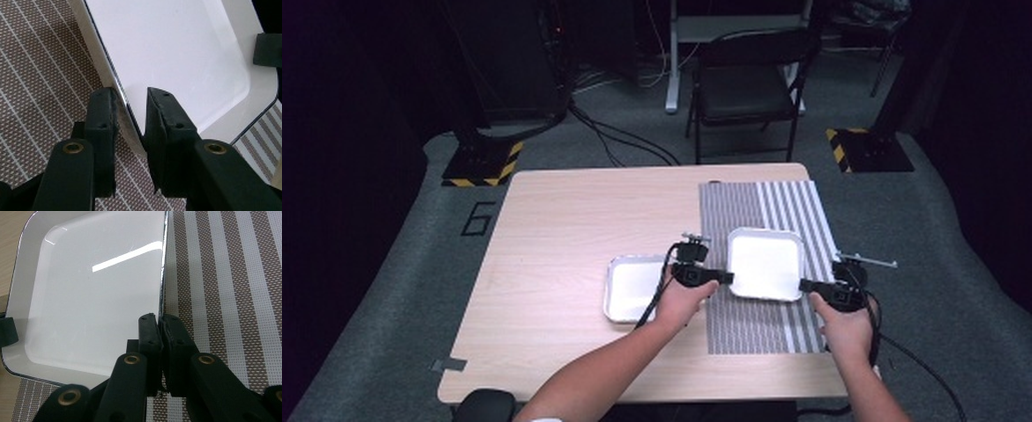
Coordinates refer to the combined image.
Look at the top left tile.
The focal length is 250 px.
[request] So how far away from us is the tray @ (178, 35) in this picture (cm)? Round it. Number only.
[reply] 17
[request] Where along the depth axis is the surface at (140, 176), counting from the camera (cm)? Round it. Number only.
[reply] 16
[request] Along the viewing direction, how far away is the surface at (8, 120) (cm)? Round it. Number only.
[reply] 12
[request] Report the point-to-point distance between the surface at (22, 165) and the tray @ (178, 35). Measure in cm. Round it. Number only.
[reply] 13
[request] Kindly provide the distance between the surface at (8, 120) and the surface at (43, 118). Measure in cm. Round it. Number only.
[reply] 2
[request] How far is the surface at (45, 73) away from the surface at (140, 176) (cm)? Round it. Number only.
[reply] 9
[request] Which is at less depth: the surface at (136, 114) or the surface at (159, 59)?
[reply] surface at (136, 114)
